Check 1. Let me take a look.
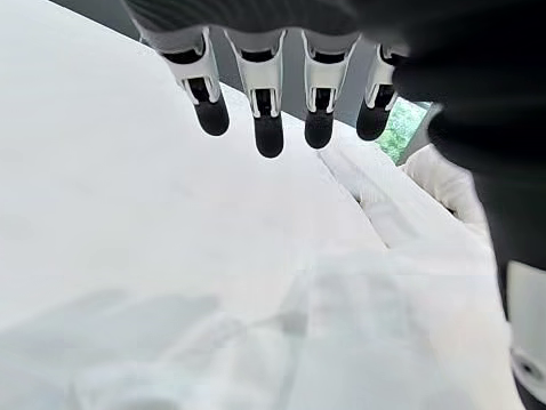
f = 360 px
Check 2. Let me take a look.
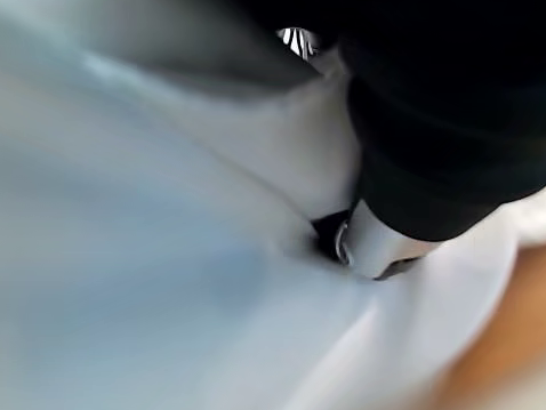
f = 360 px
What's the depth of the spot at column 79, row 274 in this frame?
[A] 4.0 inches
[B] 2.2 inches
A
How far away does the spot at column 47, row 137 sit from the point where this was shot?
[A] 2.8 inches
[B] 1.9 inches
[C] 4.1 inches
C
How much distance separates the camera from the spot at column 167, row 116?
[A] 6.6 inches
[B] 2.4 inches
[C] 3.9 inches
C
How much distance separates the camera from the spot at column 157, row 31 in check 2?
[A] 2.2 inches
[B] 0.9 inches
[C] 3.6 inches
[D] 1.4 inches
C
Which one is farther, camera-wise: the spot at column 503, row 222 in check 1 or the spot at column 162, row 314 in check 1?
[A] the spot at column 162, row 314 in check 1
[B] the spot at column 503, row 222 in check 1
A
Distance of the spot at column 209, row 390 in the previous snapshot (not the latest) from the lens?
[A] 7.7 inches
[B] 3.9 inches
B
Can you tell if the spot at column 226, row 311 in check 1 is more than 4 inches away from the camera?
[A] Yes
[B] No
A
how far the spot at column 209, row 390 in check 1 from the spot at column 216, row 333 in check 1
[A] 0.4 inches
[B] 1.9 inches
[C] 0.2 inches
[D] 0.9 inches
D
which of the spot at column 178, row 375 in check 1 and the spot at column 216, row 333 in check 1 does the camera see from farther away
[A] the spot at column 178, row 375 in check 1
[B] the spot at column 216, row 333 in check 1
B
